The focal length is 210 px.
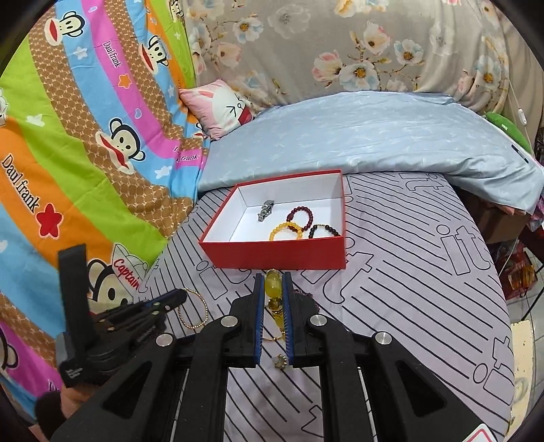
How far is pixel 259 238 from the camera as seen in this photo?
395 millimetres

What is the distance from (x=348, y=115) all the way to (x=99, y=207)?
899 millimetres

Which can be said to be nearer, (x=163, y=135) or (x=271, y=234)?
(x=271, y=234)

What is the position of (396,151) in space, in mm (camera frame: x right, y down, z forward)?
(306, -192, 432)

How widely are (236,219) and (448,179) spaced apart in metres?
0.527

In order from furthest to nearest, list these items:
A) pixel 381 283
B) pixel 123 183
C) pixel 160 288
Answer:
pixel 123 183
pixel 160 288
pixel 381 283

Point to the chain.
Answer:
(196, 310)

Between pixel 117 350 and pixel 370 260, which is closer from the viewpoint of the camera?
pixel 117 350

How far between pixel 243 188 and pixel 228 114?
2.406ft

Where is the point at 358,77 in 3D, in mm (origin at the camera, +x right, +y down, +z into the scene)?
(461, -817, 855)

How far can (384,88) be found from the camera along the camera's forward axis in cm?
85.2

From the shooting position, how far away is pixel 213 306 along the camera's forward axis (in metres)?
0.307

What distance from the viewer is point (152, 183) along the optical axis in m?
0.570

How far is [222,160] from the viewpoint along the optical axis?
683mm

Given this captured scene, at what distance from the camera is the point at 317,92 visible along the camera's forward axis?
0.998 m

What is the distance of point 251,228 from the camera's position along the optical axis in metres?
0.424

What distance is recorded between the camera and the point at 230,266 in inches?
13.83

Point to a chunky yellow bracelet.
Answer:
(273, 285)

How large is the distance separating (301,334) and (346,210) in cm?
34.1

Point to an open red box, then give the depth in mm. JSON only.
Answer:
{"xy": [272, 255], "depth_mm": 300}
